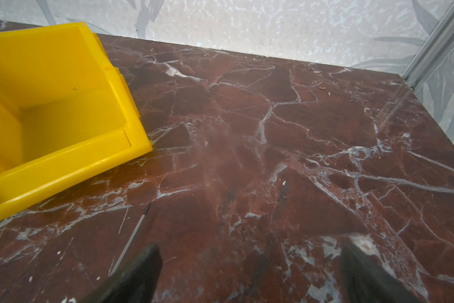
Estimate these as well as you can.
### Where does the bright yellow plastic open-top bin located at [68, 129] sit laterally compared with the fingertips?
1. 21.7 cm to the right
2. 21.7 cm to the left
2

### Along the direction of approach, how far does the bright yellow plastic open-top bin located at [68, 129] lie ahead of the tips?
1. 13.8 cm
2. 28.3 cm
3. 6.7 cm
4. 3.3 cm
1

